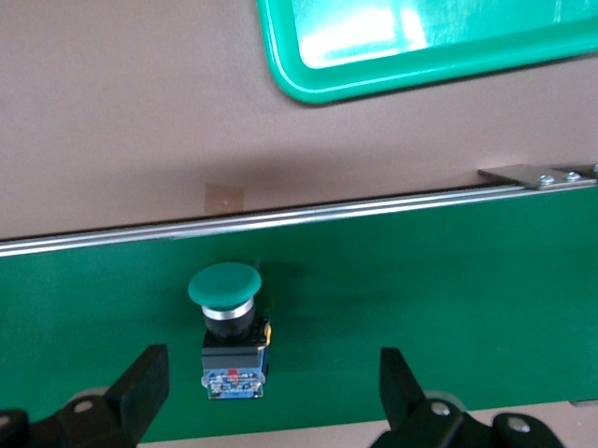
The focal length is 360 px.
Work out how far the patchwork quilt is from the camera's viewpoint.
not in frame
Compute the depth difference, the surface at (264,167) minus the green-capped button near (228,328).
7.4 cm
